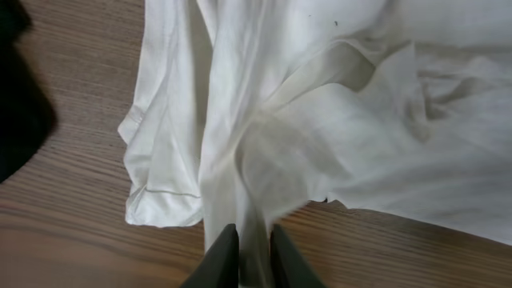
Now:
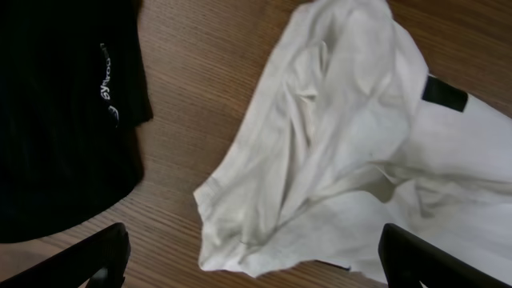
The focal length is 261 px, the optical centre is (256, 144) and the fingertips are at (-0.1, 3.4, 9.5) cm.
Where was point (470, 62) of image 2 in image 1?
out of view
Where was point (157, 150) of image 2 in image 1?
[61, 76]
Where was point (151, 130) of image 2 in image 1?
[41, 46]
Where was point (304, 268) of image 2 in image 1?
[300, 212]
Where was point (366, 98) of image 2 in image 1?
out of view
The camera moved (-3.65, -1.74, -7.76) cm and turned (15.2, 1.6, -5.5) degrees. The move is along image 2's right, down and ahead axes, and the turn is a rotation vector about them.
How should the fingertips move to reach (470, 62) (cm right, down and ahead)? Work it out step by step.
In image 1: out of view, so can't triangulate
Depth by eye ≈ 22.6 cm
Right of the camera ≈ 18.9 cm
Down from the camera ≈ -7.3 cm
Offset = (right, down, depth) - fingertips = (18.9, -7.3, 22.6) - (-0.1, 3.4, 9.5) = (19.0, -10.7, 13.1) cm
Would the fingertips close on that exact spot? no
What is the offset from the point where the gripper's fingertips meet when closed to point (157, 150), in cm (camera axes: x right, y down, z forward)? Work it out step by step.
In image 1: (61, 76)
Lens distortion: small
Without the rotation = (61, 76) rotated by (-15.2, -1.6, 5.5) degrees = (62, 128)
Parallax in x = 62 - 157 = -95 px
Pixels from centre = 62 - 256 = -194 px
Depth = (focal length · move right - pixels from centre · move ahead) / parallax = (261 · (-3.65) - (-194) · (-7.76)) / (-95) = (-952.65 - 1505.44) / (-95) = -2458.09 / (-95) = 25.9 cm
Right of the camera = (x - centre x) · depth / focal length = (157 - 256) · 25.9 / 261 = -9.8 cm
Down from the camera = (y - centre y) · depth / focal length = (150 - 144) · 25.9 / 261 = 0.6 cm
Offset = (right, down, depth) - fingertips = (-9.8, 0.6, 25.9) - (-0.1, 3.4, 9.5) = (-9.7, -2.8, 16.4) cm
Would the fingertips close on that exact spot? no
